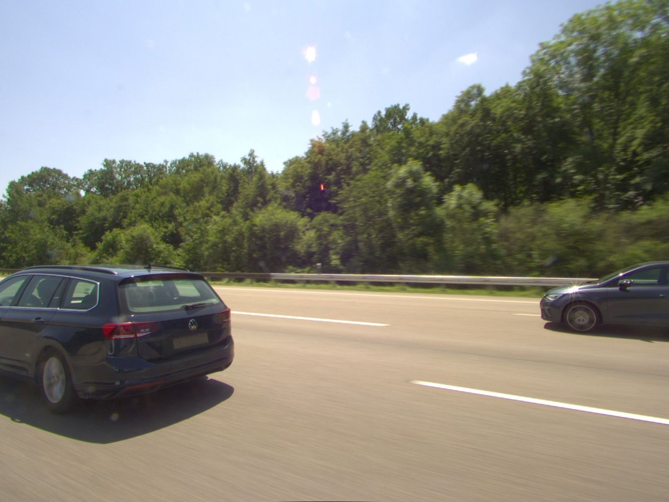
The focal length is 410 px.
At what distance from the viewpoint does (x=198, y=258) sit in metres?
36.4

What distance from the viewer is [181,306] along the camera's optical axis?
333cm

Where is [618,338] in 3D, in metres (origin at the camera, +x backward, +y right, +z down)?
(-8.04, 5.48, 1.62)

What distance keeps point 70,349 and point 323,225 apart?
25.9m

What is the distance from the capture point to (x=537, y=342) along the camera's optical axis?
7620 mm

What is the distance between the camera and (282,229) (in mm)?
30777

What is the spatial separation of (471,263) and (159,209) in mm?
45502

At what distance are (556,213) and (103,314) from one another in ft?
73.3

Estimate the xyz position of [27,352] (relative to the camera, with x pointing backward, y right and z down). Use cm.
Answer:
(-434, -332, 105)

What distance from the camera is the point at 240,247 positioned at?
107 feet

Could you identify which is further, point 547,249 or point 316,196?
point 316,196

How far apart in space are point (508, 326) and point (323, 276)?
1380 centimetres

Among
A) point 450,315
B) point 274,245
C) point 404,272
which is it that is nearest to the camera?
point 450,315

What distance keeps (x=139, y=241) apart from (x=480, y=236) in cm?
3221

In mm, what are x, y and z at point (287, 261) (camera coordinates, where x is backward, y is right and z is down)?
(-30411, -3497, 774)

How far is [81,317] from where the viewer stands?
3.93 metres

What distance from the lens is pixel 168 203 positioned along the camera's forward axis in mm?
55565

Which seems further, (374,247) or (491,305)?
(374,247)

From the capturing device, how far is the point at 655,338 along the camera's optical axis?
26.4ft

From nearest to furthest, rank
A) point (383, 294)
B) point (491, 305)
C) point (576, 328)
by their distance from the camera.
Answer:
point (576, 328) < point (491, 305) < point (383, 294)

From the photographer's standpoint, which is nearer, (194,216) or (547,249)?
(547,249)

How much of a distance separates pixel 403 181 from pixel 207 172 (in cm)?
4260

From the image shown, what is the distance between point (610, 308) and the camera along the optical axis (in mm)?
8223
